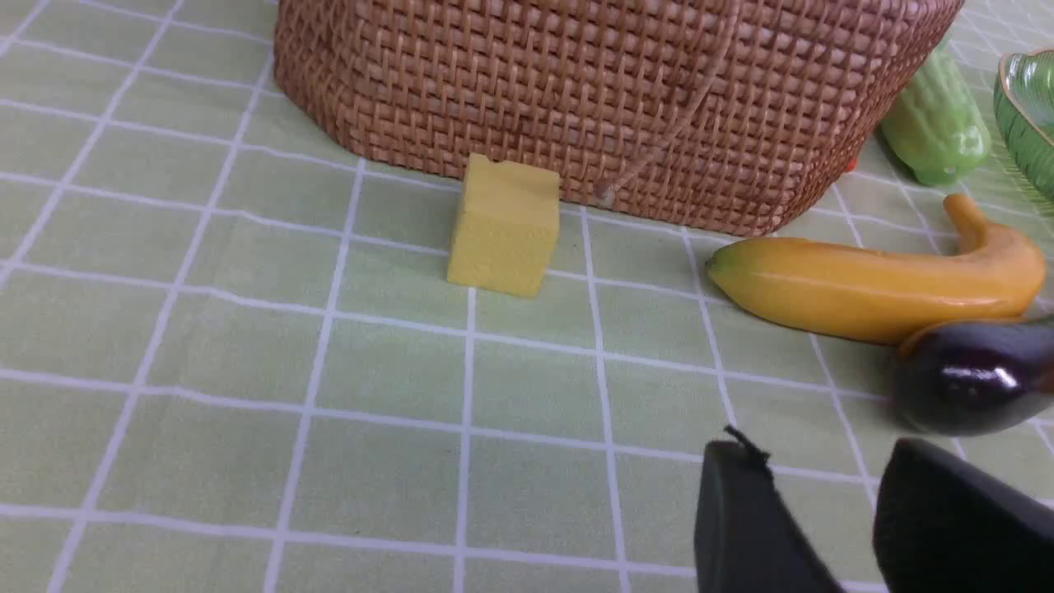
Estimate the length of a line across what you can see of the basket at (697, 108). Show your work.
Real size ≈ 23.3 cm
Edge pixels: (312, 117), (880, 117)
Apparent size = 880 - 312 = 568 px
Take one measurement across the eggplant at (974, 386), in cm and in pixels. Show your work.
Real size ≈ 4.0 cm
Edge pixels: (970, 320), (977, 434)
Apparent size = √((977 - 970)² + (434 - 320)²) = 114 px
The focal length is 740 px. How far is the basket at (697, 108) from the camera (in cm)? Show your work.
Depth = focal length × real size / apparent size = 740 × 23.3 / 568 = 30.4 cm
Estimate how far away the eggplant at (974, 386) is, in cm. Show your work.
Depth = focal length × real size / apparent size = 740 × 4.0 / 114 = 26.0 cm
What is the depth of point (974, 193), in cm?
42.7
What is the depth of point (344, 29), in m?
0.26
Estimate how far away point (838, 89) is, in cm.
27.9
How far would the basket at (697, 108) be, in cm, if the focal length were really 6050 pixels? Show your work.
Depth = focal length × real size / apparent size = 6050 × 23.3 / 568 = 248.2 cm
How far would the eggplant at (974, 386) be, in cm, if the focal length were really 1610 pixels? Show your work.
Depth = focal length × real size / apparent size = 1610 × 4.0 / 114 = 56.5 cm
